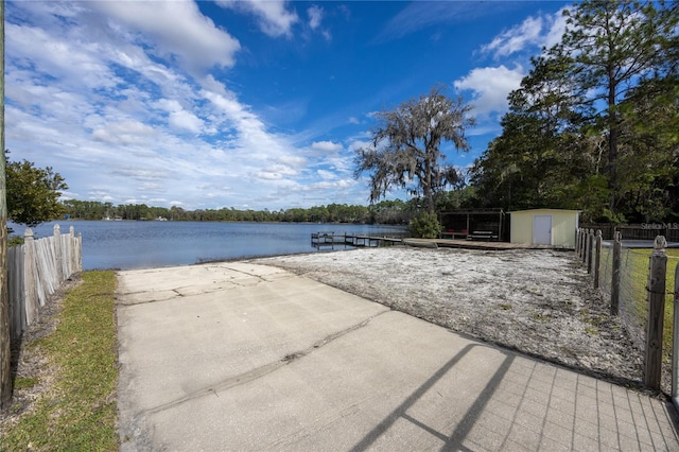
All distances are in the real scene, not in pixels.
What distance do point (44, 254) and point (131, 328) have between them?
2.71 meters

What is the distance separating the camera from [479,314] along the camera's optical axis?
463cm

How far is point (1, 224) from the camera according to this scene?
2.29 meters

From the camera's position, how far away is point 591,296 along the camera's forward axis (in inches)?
223

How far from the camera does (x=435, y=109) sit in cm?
2264

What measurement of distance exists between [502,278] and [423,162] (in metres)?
16.9

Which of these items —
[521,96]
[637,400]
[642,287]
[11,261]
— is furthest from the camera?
[521,96]

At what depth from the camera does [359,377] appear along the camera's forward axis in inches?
112

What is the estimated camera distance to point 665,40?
13562 millimetres

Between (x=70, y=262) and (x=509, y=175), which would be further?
(x=509, y=175)

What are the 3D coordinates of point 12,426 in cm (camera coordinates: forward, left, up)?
(213, 222, -136)

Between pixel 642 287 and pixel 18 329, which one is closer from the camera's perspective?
pixel 18 329

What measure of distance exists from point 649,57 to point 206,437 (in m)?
23.1

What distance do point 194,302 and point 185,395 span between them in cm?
307

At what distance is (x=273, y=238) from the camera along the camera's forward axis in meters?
38.1

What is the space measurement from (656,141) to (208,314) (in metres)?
22.5

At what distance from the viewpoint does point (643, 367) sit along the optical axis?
2658mm

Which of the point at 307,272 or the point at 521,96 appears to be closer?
the point at 307,272

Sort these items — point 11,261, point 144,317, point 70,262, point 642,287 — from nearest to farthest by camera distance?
point 11,261 < point 144,317 < point 642,287 < point 70,262

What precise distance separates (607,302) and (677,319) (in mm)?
3526

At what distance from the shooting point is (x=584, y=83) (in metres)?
17.7

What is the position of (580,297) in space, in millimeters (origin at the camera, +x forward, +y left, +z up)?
(5621, -4322, -1282)

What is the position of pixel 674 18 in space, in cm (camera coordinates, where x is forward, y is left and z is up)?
(1362, -1453, 900)
